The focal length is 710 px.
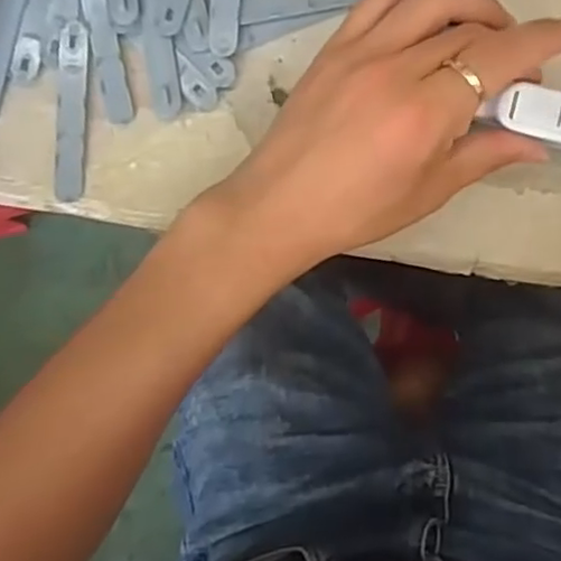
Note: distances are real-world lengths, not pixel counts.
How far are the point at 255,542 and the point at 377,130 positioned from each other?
14.38 inches

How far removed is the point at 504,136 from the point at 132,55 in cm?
19.7

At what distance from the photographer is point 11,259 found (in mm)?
1174

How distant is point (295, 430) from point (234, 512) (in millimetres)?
73

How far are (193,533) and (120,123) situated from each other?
335mm

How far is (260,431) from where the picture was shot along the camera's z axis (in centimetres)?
54.4

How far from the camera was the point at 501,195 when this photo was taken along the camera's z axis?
35.9cm

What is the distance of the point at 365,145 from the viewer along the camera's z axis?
28.0 cm

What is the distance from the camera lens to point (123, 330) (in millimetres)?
319

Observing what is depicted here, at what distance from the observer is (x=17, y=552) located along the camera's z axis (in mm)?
335

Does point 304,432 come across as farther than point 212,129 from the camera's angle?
Yes

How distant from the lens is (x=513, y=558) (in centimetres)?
48.3

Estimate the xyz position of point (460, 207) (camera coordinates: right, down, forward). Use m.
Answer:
(0.094, -0.038, 0.363)

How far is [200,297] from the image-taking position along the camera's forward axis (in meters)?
0.31

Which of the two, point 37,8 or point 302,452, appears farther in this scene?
point 302,452

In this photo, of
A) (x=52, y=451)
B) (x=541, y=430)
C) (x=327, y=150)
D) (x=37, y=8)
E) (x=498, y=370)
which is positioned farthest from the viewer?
(x=498, y=370)

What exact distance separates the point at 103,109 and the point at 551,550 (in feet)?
1.33

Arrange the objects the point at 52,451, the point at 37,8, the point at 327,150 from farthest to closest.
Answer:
the point at 37,8
the point at 52,451
the point at 327,150

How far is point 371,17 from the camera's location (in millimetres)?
298

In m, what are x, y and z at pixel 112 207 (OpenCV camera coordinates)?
(-0.090, -0.040, 0.391)

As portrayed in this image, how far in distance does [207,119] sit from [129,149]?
0.05 m

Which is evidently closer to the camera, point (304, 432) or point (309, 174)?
point (309, 174)

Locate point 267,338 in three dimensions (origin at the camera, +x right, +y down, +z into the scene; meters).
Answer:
(-0.009, 0.044, 0.558)
